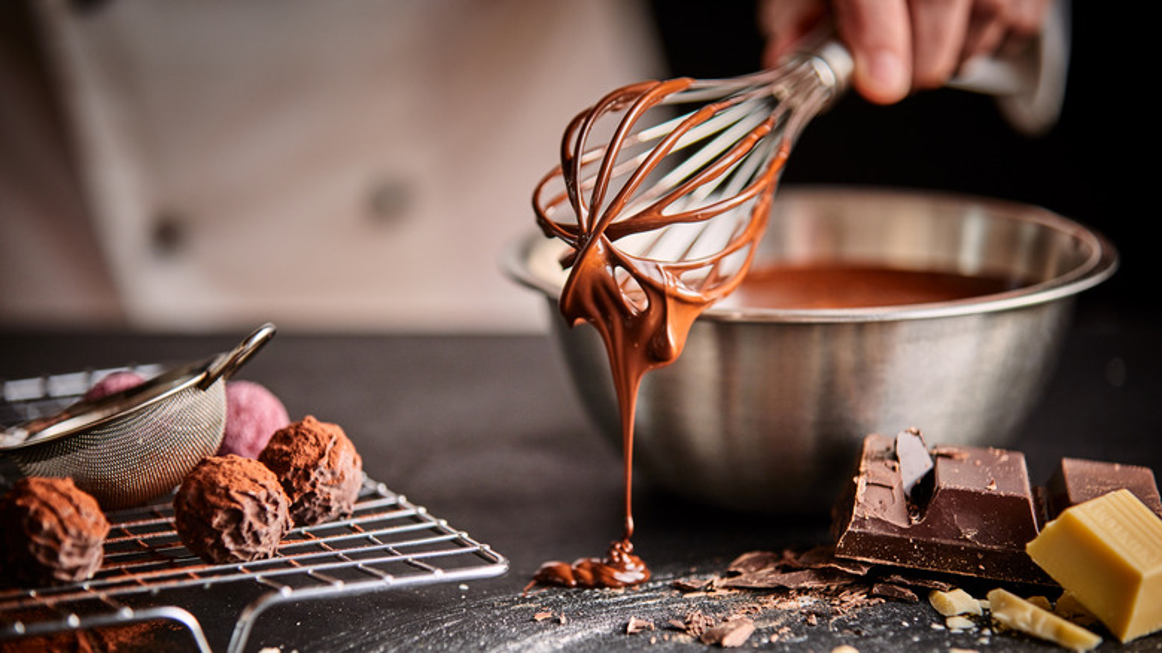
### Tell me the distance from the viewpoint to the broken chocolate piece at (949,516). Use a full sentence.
The estimated depth of the broken chocolate piece at (949,516) from the camera is 40.1 cm.

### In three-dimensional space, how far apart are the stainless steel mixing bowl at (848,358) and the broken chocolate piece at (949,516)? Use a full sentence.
Measured in 3D, the distance from the stainless steel mixing bowl at (848,358) to the broken chocolate piece at (949,516) is 5.5 cm.

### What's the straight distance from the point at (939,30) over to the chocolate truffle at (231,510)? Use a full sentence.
From the point at (939,30) to the chocolate truffle at (231,510) it is 28.6 cm.

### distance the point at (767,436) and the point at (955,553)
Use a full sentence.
Measured in 3D, the distance from the point at (767,436) to the point at (955,553) is 6.6 cm.

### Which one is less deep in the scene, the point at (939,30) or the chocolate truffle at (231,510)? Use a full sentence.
Comparing how far the point at (939,30) and the chocolate truffle at (231,510) are from the camera, the nearer is the chocolate truffle at (231,510).

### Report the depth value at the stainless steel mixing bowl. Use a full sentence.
The distance between the camera and the stainless steel mixing bowl comes out to 42.3 cm.

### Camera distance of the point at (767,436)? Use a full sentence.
The distance between the camera and the point at (767,436) comes out to 43.5 cm.

